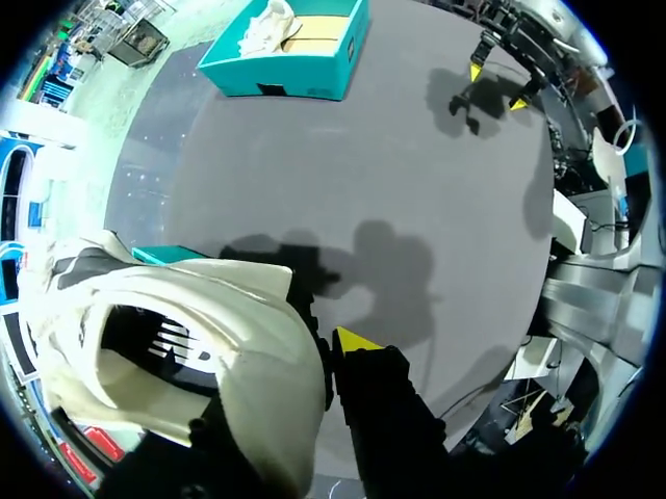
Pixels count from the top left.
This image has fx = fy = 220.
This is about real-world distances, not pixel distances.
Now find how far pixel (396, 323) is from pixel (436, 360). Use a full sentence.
In the real scene, pixel (436, 360) and pixel (396, 323) are separated by 13.9 centimeters, point to point.
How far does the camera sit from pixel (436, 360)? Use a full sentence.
Relative to the camera, pixel (436, 360) sits at a depth of 39.0 centimeters.
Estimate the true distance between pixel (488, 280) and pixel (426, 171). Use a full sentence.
A string stretched from pixel (488, 280) to pixel (426, 171) would measure 26.5 centimeters.
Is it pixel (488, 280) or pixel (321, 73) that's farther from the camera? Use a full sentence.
Between pixel (321, 73) and pixel (488, 280), the one that lies farther from the camera is pixel (488, 280).
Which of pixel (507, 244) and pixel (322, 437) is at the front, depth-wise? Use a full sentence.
For pixel (507, 244) versus pixel (322, 437), closer to the camera is pixel (507, 244).
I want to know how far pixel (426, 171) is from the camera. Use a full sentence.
In this image, the depth of pixel (426, 171) is roughly 38.0 centimeters.
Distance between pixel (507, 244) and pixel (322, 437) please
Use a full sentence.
Going straight from pixel (507, 244) to pixel (322, 437) covers 66.0 centimeters.
